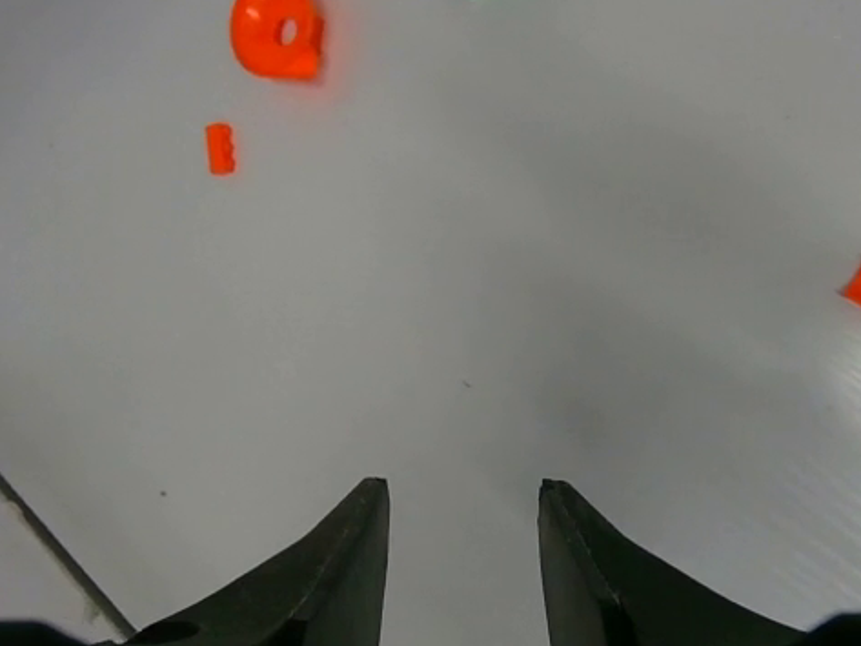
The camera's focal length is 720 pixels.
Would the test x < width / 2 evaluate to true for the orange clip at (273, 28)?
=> Yes.
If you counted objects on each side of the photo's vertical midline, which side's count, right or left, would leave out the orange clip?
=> Right.
